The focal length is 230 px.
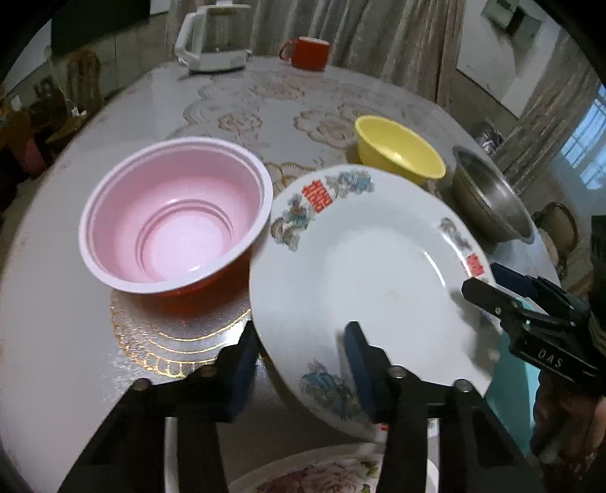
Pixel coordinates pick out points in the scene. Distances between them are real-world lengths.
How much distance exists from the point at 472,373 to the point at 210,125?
35.9 cm

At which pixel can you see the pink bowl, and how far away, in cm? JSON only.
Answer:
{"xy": [174, 212], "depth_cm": 16.1}

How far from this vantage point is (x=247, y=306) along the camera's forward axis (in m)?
0.146

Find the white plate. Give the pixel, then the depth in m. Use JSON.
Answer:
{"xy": [360, 257], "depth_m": 0.165}

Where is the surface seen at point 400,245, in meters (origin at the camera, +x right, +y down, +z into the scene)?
(0.082, -0.016, 0.179)

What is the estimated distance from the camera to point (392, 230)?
182mm

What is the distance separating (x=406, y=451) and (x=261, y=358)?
0.105 metres

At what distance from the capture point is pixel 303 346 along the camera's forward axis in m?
0.110

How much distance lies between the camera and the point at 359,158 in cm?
25.3

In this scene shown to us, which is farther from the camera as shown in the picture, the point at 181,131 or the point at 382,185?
the point at 181,131

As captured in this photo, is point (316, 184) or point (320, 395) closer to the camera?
point (320, 395)

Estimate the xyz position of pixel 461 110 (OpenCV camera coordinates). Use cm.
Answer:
(162.9, -156.8, 154.8)

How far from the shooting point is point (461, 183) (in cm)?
22.9

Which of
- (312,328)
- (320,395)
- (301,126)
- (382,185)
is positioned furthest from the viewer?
(301,126)

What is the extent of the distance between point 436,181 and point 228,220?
0.941 ft

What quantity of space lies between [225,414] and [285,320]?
0.060 meters

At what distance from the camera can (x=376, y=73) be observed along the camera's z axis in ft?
4.007

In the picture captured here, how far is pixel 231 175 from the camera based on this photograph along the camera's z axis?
5.89 inches

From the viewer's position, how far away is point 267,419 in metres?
0.115
